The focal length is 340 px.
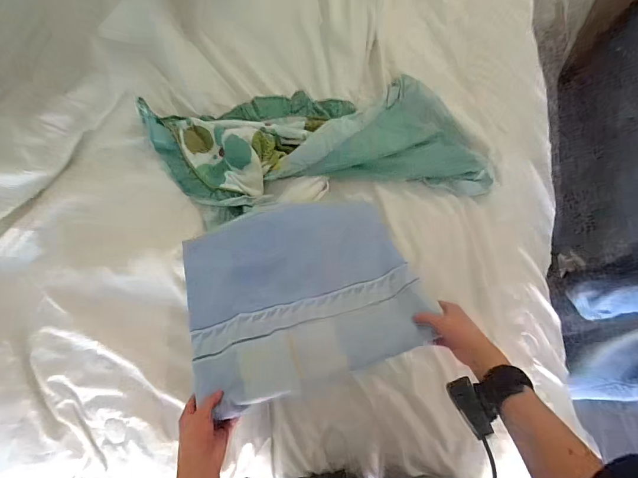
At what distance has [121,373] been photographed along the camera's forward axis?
601mm

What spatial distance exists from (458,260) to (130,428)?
688 mm

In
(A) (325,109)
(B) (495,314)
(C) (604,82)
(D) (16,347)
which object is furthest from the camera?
(C) (604,82)

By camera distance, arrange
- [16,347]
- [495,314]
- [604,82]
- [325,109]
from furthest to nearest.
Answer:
[604,82] → [325,109] → [495,314] → [16,347]

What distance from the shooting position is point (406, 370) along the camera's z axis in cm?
64.2

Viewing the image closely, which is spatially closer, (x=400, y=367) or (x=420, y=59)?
(x=400, y=367)

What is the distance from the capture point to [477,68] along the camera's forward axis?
76.8 cm

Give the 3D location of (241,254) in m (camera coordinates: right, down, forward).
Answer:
(-0.134, 0.026, 0.596)

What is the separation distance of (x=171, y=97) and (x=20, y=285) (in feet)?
1.462

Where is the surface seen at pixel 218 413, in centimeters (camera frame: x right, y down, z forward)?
(-14.3, 24.9, 48.9)

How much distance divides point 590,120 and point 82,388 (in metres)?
1.639

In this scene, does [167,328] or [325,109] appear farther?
[325,109]

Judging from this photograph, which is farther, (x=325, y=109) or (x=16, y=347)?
(x=325, y=109)

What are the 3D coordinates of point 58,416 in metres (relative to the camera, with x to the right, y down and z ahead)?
(-0.437, 0.298, 0.576)

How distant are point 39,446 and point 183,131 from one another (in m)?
0.614

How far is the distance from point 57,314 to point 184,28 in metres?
0.605

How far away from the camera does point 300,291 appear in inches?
24.06

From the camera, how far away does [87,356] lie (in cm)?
58.0

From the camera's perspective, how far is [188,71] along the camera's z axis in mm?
725

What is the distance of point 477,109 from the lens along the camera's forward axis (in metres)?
0.743

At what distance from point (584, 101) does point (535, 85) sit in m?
0.696

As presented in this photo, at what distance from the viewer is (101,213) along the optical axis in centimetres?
63.1

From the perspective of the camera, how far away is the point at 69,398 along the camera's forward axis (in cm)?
58.0
